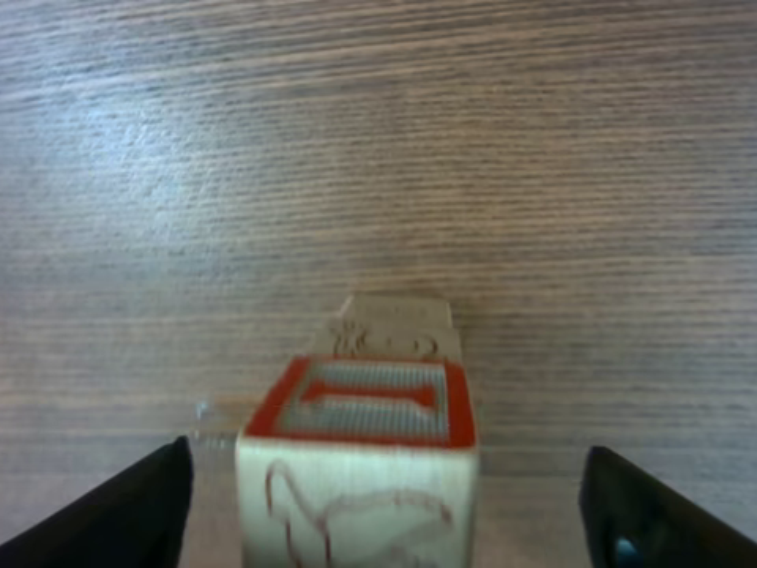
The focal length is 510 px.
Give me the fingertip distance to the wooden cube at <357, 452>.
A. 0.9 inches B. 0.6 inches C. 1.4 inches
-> C
